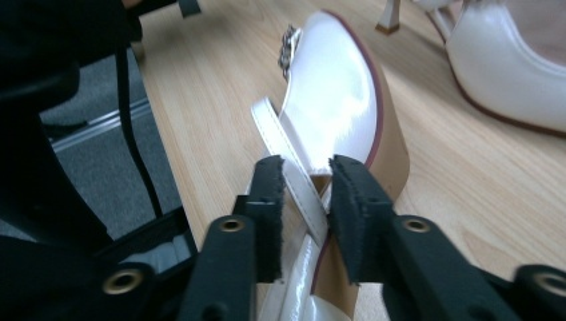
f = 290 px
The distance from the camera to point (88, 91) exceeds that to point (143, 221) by 377 millimeters.
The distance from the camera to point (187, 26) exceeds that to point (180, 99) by 63 millimeters.
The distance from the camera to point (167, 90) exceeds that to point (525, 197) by 88 millimeters.
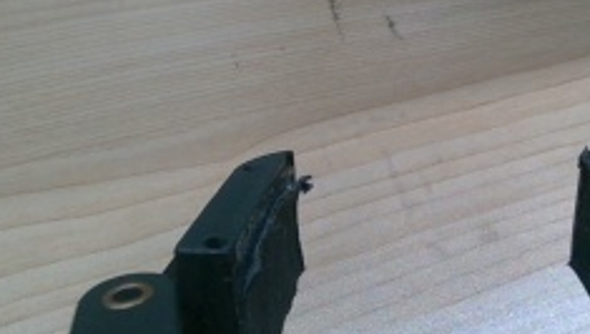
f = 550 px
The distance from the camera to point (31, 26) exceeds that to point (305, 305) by 92 millimeters.
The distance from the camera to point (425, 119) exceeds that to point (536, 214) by 28 millimeters.
